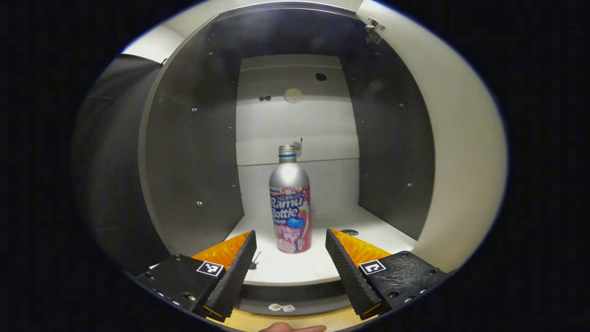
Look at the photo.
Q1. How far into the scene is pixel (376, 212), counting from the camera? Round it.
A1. approx. 12in

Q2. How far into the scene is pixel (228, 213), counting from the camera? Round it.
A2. approx. 11in

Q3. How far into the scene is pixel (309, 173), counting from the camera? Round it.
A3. approx. 15in

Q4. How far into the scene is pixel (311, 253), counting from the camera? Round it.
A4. approx. 8in

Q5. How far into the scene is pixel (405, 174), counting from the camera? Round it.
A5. approx. 8in

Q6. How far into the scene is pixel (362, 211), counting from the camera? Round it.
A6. approx. 14in

